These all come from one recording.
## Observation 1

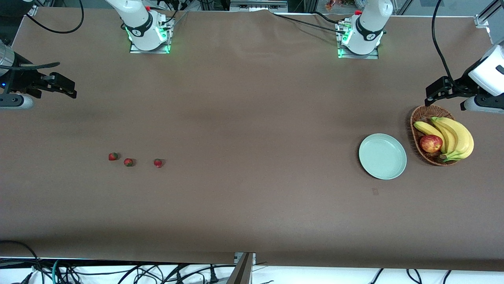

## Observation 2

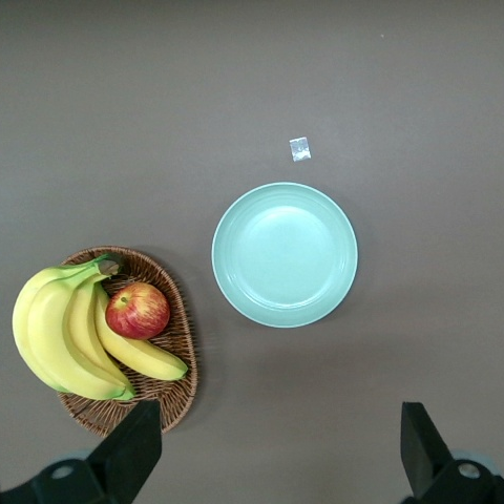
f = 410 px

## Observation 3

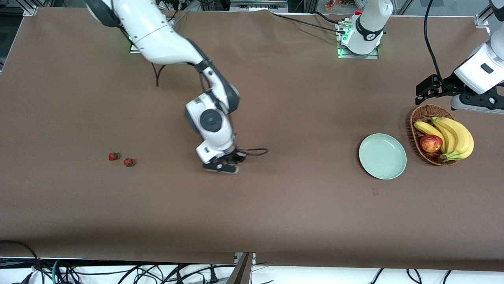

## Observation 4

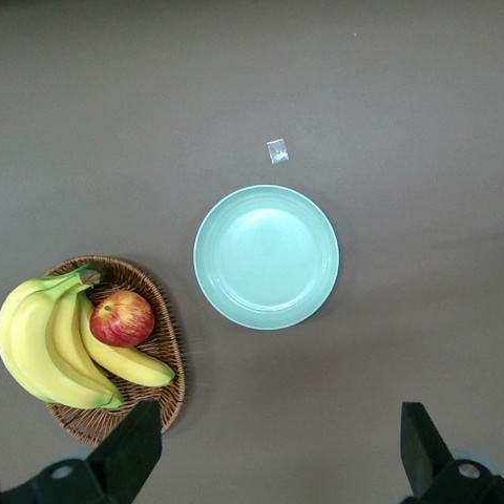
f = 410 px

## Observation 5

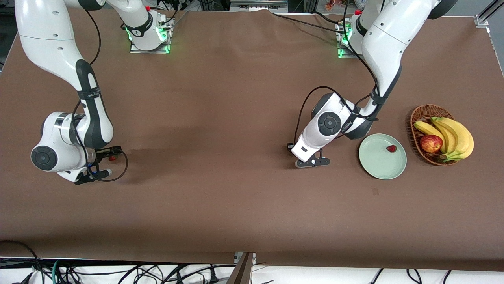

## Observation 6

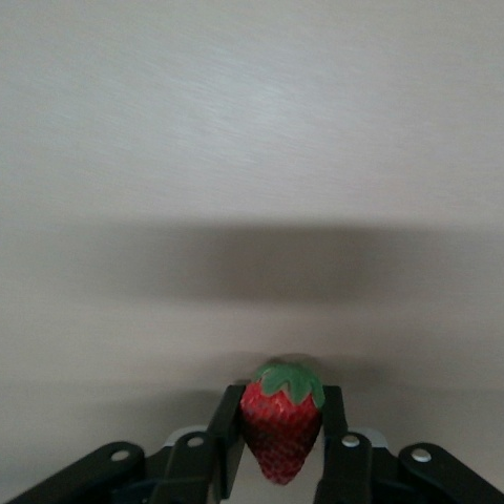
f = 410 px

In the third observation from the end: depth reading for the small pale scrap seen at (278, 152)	562 millimeters.
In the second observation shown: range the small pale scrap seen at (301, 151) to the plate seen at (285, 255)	147 millimeters.
